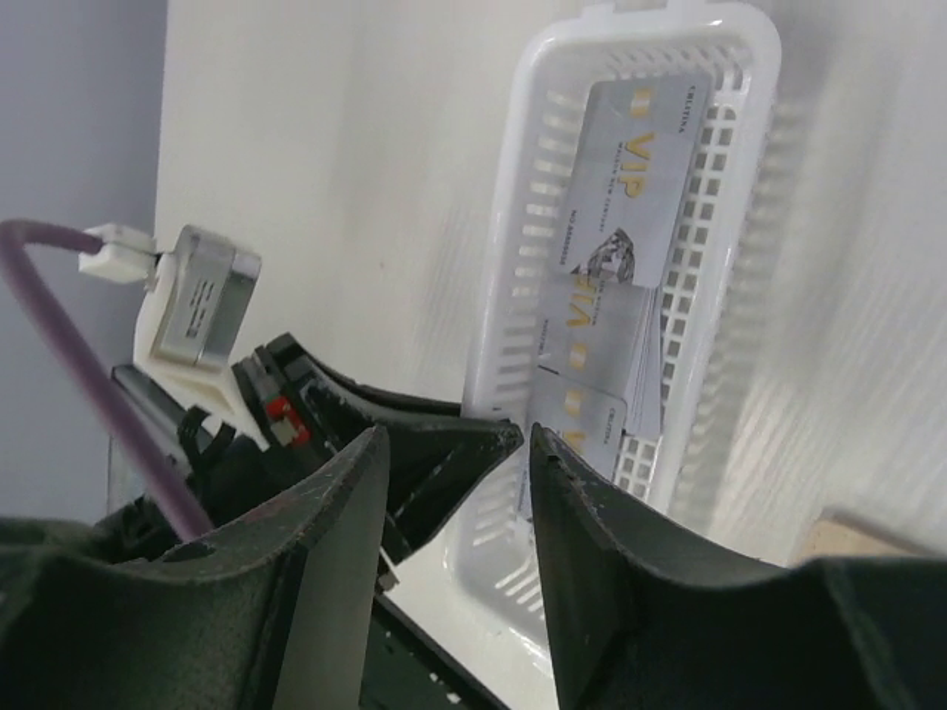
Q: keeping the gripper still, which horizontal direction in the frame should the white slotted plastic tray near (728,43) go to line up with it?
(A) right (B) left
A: B
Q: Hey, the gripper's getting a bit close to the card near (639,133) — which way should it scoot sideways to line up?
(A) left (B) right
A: B
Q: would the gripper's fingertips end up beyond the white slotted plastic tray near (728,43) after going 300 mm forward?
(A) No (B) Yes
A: B
